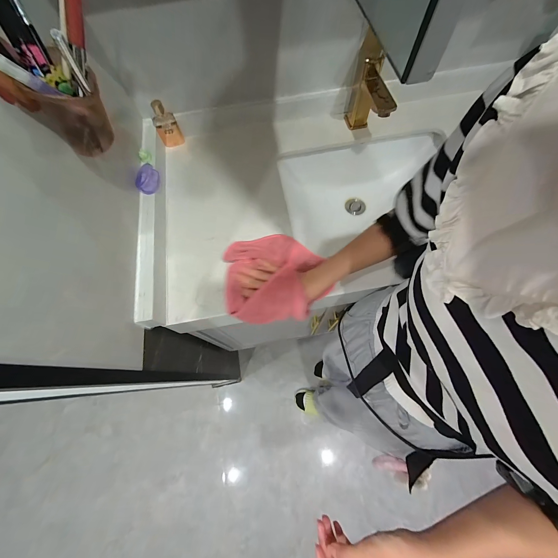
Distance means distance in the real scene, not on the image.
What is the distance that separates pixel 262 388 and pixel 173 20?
124.8 cm

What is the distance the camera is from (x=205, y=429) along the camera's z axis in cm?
111.9

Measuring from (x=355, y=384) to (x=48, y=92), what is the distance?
611 millimetres

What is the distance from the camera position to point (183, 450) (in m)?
1.092

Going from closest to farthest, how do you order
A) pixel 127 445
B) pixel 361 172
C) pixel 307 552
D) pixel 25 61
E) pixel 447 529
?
pixel 25 61 < pixel 447 529 < pixel 361 172 < pixel 307 552 < pixel 127 445

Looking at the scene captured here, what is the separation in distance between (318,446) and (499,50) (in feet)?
4.767

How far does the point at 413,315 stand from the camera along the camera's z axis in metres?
0.269

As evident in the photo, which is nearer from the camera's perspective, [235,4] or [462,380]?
[462,380]

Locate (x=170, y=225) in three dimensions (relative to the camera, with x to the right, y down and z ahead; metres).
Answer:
(-0.237, -0.116, 0.537)

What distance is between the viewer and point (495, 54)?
60.4 cm

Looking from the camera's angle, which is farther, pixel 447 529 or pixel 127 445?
pixel 127 445

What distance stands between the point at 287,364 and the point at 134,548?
3.509 ft

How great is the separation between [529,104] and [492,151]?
26 millimetres

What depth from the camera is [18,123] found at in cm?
27.0

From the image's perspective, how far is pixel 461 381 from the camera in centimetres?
22.5

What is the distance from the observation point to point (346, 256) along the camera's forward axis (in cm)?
40.9

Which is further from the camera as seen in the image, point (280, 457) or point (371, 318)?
point (280, 457)

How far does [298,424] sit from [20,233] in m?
1.198

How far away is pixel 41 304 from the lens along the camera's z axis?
0.271 metres

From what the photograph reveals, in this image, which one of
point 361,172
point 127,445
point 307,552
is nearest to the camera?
point 361,172

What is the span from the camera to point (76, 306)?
318 millimetres

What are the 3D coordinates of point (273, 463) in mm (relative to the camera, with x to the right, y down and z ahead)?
(-24, 816, 1085)

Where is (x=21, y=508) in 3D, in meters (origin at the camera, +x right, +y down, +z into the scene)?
(-1.200, 1.068, 1.145)
